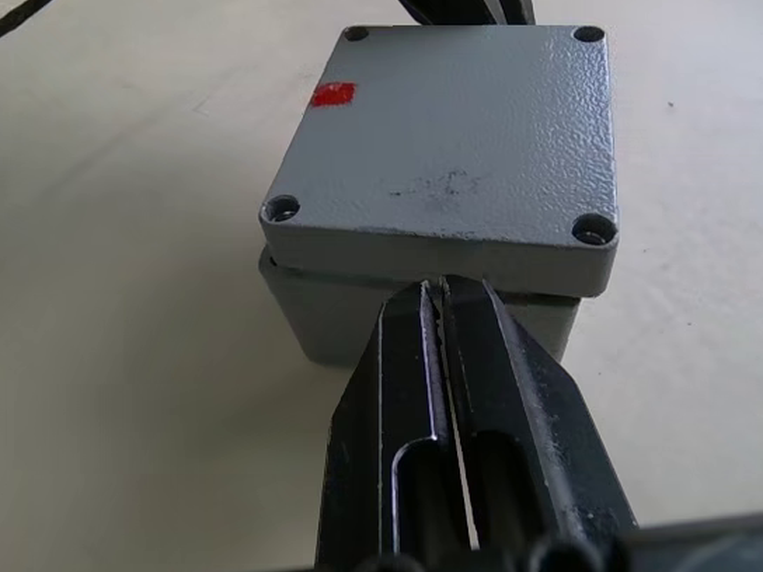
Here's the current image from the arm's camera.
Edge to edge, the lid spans 0.067 m.
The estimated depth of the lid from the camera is 0.108 m.
